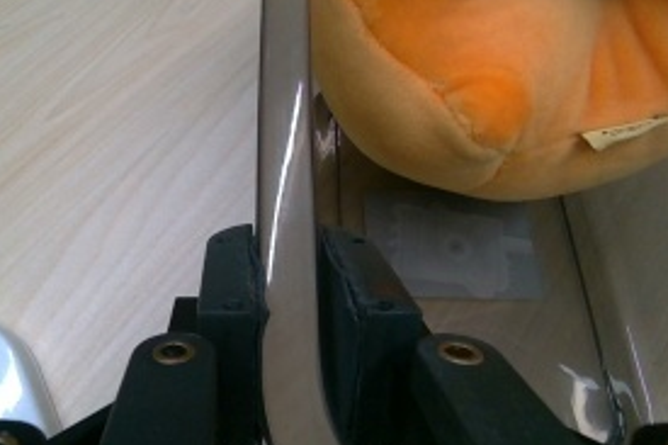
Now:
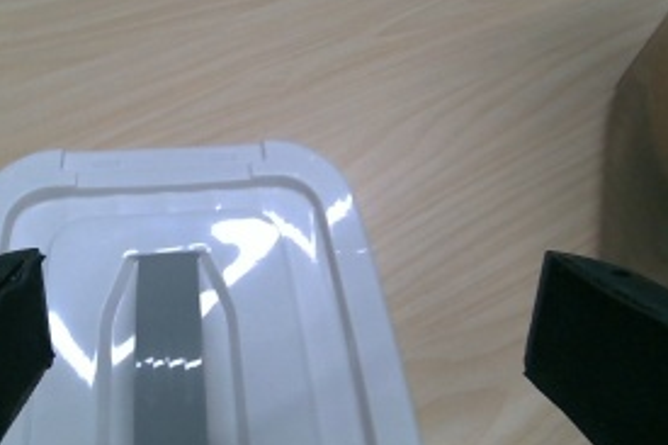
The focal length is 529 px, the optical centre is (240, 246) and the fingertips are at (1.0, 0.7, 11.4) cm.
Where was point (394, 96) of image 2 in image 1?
[72, 193]
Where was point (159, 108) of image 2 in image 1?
out of view
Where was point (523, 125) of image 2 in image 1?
[216, 179]
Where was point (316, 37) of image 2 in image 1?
out of view
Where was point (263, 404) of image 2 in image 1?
out of view
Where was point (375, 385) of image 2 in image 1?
out of view
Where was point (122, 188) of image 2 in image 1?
out of view
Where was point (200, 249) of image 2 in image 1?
out of view
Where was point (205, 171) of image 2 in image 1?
out of view
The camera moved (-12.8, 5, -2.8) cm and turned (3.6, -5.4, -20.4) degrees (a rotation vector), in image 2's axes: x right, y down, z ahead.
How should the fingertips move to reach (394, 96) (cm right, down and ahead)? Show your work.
Match in image 1: (72, 193)
Lens distortion: small
Without the rotation = (72, 193) rotated by (-3.6, 5.4, 20.4) degrees = (148, 182)
Disparity in x = 148 - 394 = -246 px
Pixels from centre = 148 - 240 = -92 px
Depth = (focal length · move right - pixels from centre · move ahead) / disparity = (529 · (-12.8) - (-92) · (-2.8)) / (-246) = (-6771.2 - 257.6) / (-246) = -7028.8 / (-246) = 28.6 cm
Right of the camera = (x - centre x) · depth / focal length = (394 - 240) · 28.6 / 529 = 8.3 cm
Down from the camera = (y - centre y) · depth / focal length = (96 - 246) · 28.6 / 529 = -8.1 cm
From the fingertips = (right, down, depth) - fingertips = (8.3, -8.1, 28.6) - (1.0, 0.7, 11.4) = (7.3, -8.8, 17.2) cm
Between the fingers? no
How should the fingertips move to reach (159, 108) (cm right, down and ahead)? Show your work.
Match in image 1: out of view, so can't triangulate
Estimated depth ≈ 27.1 cm
Right of the camera = (x - centre x) · depth / focal length = (159 - 240) · 27.1 / 529 = -4.1 cm
Down from the camera = (y - centre y) · depth / focal length = (108 - 246) · 27.1 / 529 = -7.1 cm
From the fingertips = (right, down, depth) - fingertips = (-4.1, -7.1, 27.1) - (1.0, 0.7, 11.4) = (-5.1, -7.8, 15.7) cm
Between the fingers? no
